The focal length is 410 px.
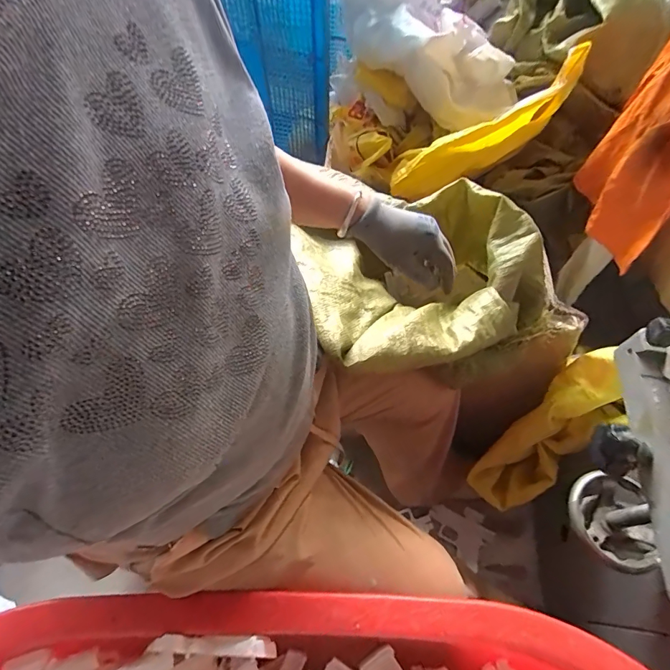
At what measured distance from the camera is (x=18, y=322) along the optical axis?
0.15 m

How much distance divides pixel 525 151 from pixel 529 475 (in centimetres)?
81.7

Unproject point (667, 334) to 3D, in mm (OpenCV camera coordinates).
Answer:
(244, 0, 299)

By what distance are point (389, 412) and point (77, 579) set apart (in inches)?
22.73

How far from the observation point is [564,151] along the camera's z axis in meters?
1.04

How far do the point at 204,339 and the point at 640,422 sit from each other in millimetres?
326

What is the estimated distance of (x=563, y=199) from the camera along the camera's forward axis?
104.2 centimetres

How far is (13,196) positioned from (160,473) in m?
0.15

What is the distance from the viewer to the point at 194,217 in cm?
21.8

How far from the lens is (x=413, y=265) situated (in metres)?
0.48

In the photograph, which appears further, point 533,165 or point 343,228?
point 533,165

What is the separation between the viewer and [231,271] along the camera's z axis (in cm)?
24.6

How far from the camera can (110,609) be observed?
421mm

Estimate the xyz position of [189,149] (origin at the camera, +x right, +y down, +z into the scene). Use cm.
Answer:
(-7.6, -9.8, 21.4)

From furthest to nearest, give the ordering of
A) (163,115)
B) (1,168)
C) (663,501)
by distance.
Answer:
(663,501) > (163,115) > (1,168)

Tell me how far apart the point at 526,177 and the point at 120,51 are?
1062mm

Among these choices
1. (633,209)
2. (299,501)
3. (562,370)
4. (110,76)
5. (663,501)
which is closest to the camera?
(110,76)

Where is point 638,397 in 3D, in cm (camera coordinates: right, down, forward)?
(24.2, 5.0, 32.5)

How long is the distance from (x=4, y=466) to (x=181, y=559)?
1.011 feet

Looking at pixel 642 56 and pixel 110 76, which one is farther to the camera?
pixel 642 56

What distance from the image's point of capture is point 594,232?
903 millimetres

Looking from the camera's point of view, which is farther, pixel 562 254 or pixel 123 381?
pixel 562 254

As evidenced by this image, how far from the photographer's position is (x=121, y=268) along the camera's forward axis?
0.19m
